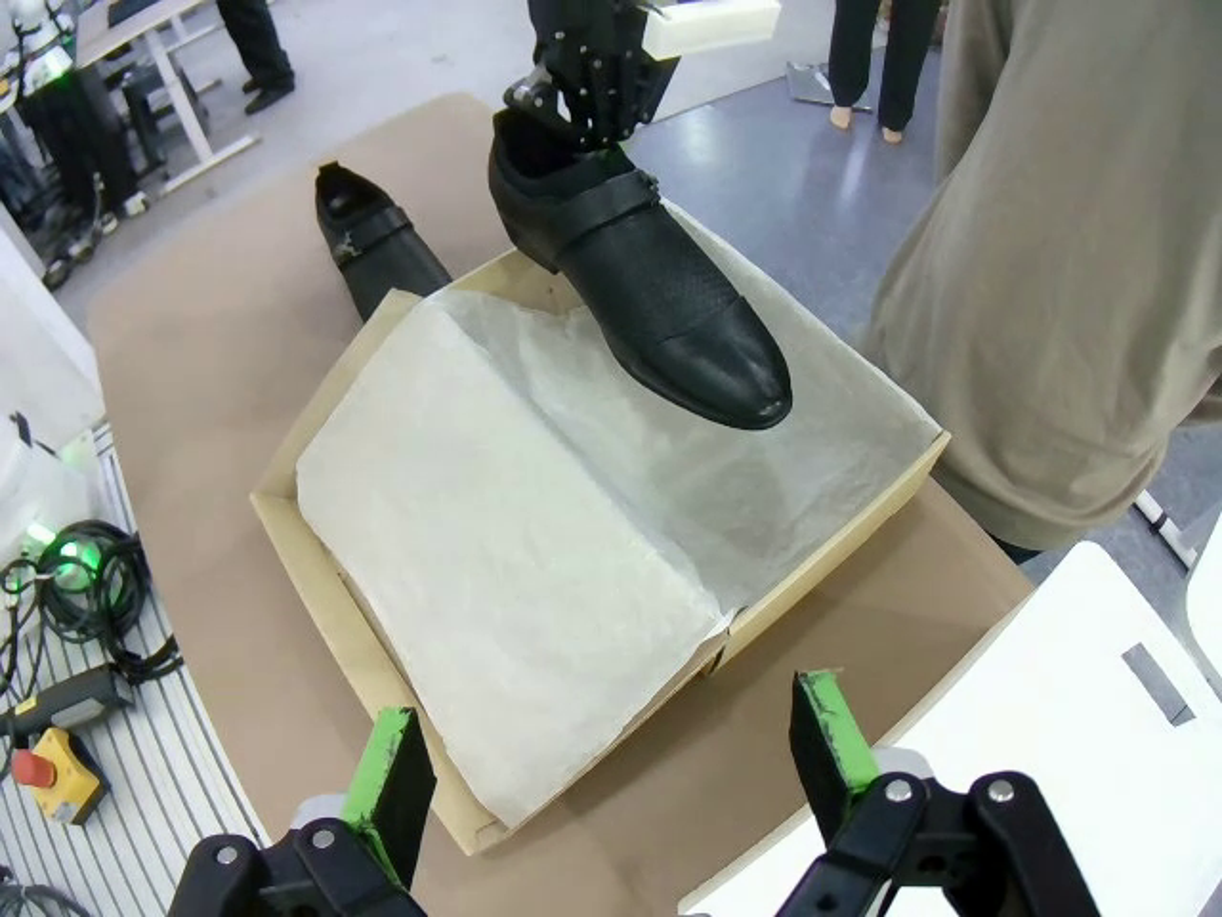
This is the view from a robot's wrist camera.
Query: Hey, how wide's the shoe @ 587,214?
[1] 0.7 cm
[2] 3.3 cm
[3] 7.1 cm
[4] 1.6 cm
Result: 3
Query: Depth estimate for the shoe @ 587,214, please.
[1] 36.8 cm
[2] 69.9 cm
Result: 1
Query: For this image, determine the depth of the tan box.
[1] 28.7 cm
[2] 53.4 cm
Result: 2
